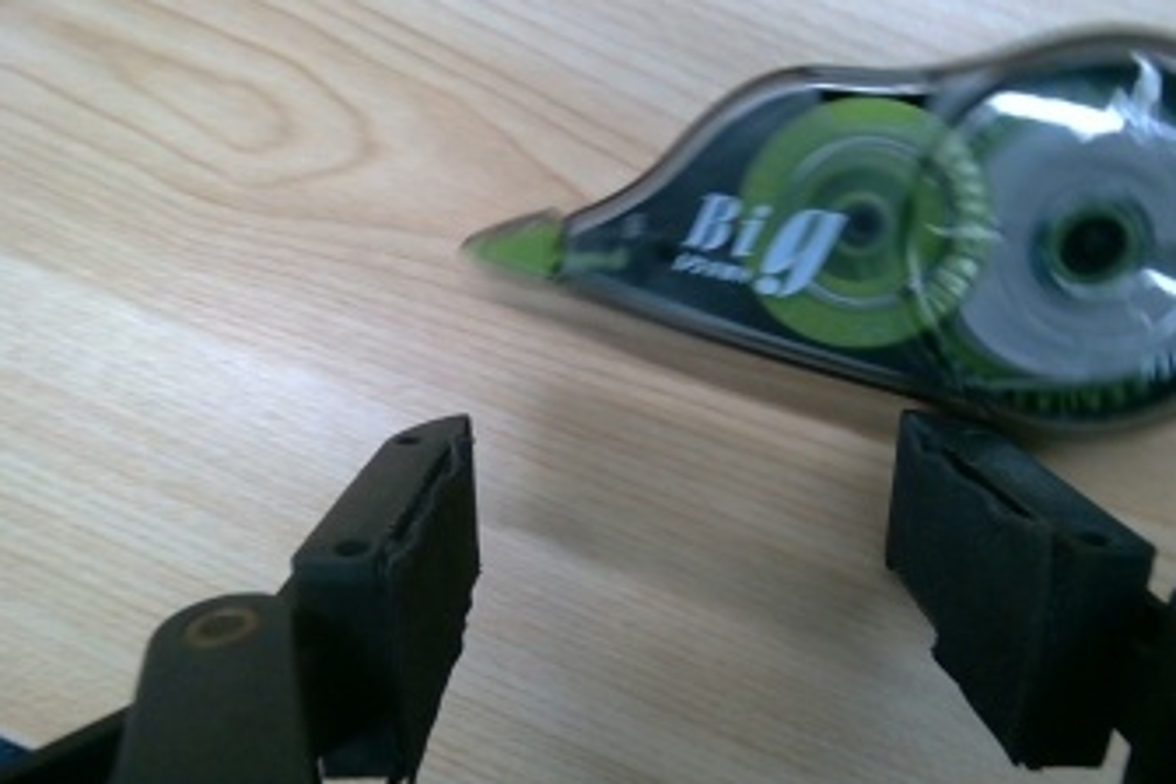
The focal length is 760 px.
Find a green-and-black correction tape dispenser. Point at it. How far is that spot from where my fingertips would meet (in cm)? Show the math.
Where the fingertips would meet: pixel (681, 457), depth ≈ 11.2 cm
Green-and-black correction tape dispenser: pixel (1002, 232), depth ≈ 9.4 cm
Ahead = object depth - fingertip depth = 9.4 - 11.2 = -1.8 cm
Right of the fingertips ≈ 3.8 cm
Down from the fingertips ≈ -2.9 cm
Straight-line distance = √(ahead² + right² + down²) = √((-1.8)² + 3.8² + (-2.9)²) = 5.1 cm
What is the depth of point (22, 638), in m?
0.134
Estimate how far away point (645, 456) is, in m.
0.117
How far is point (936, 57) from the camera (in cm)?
10.6
